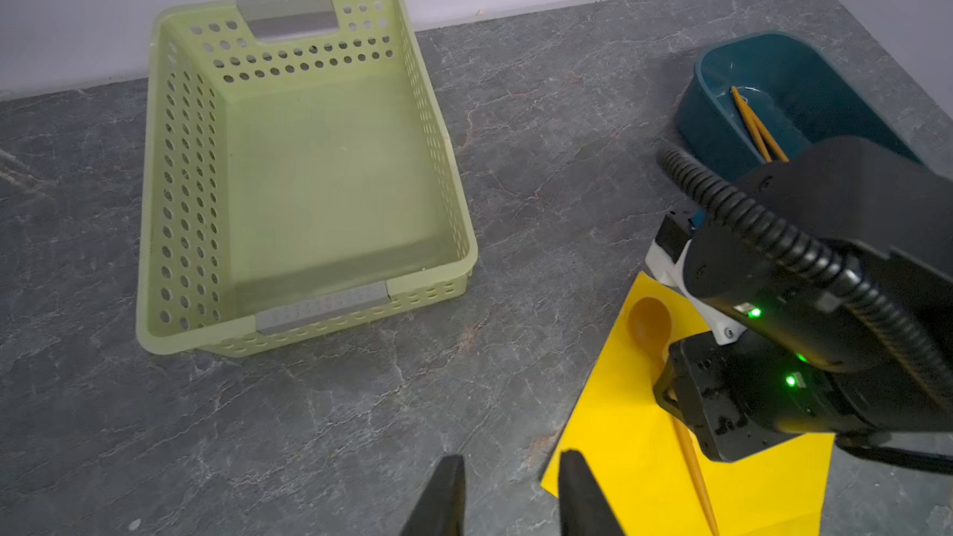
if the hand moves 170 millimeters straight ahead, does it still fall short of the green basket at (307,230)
Yes
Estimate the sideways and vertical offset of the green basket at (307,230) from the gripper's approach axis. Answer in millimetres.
left: 179, then down: 32
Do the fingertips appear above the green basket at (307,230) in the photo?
No
